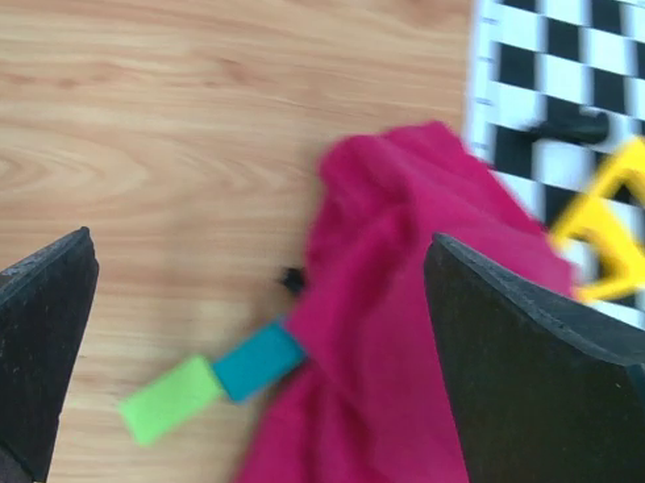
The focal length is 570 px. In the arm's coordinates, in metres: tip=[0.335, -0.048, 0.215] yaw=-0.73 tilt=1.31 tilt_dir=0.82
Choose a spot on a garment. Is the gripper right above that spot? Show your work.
Garment: at (358, 431)
Going straight down, the gripper lands at: (226, 348)
Gap right in the picture ≈ 0.067 m
Gap up in the picture ≈ -0.043 m
Picture right, in the arm's axes = (cos(yaw), sin(yaw)) = (cos(-0.73), sin(-0.73)) = (0.745, -0.667)
Picture up, in the arm's axes = (-sin(yaw), cos(yaw)) = (0.667, 0.745)
Move = gap right × picture right + gap up × picture up = 0.067 × (0.745, -0.667) + (-0.043) × (0.667, 0.745) = (0.021, -0.077) m
Goal = tip + move = (0.335, -0.048) + (0.021, -0.077) = (0.356, -0.125) m
Length of the move = √(0.021² + (-0.077)²) = 0.080 m
Lined up (within 0.02 m)? 0.080 ≥ 0.02, so no
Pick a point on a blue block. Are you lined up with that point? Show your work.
Blue block: at (269, 354)
Going straight down, the gripper lands at: (226, 348)
Gap right in the picture ≈ 0.022 m
Gap up in the picture ≈ -0.005 m
Picture right, in the arm's axes = (cos(yaw), sin(yaw)) = (cos(-0.73), sin(-0.73)) = (0.745, -0.667)
Picture up, in the arm's axes = (-sin(yaw), cos(yaw)) = (0.667, 0.745)
Move = gap right × picture right + gap up × picture up = 0.022 × (0.745, -0.667) + (-0.005) × (0.667, 0.745) = (0.013, -0.018) m
Goal = tip + move = (0.335, -0.048) + (0.013, -0.018) = (0.348, -0.066) m
Length of the move = √(0.013² + (-0.018)²) = 0.022 m
Lined up (within 0.02 m)? 0.022 ≥ 0.02, so no
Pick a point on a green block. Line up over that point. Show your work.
Green block: at (183, 391)
Going straight down, the gripper lands at: (226, 348)
Gap right in the picture ≈ -0.022 m
Gap up in the picture ≈ -0.025 m
Picture right, in the arm's axes = (cos(yaw), sin(yaw)) = (cos(-0.73), sin(-0.73)) = (0.745, -0.667)
Picture up, in the arm's axes = (-sin(yaw), cos(yaw)) = (0.667, 0.745)
Move = gap right × picture right + gap up × picture up = -0.022 × (0.745, -0.667) + (-0.025) × (0.667, 0.745) = (-0.033, -0.004) m
Goal = tip + move = (0.335, -0.048) + (-0.033, -0.004) = (0.302, -0.052) m
Length of the move = √((-0.033)² + (-0.004)²) = 0.033 m
Already lined up (within 0.02 m)? 0.033 ≥ 0.02, so no
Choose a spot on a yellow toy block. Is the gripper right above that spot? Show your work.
Yellow toy block: at (637, 167)
Going straight down, the gripper lands at: (226, 348)
Gap right in the picture ≈ 0.269 m
Gap up in the picture ≈ 0.118 m
Picture right, in the arm's axes = (cos(yaw), sin(yaw)) = (cos(-0.73), sin(-0.73)) = (0.745, -0.667)
Picture up, in the arm's axes = (-sin(yaw), cos(yaw)) = (0.667, 0.745)
Move = gap right × picture right + gap up × picture up = 0.269 × (0.745, -0.667) + 0.118 × (0.667, 0.745) = (0.279, -0.092) m
Goal = tip + move = (0.335, -0.048) + (0.279, -0.092) = (0.614, -0.140) m
Length of the move = √(0.279² + (-0.092)²) = 0.294 m
Lined up (within 0.02 m)? 0.294 ≥ 0.02, so no
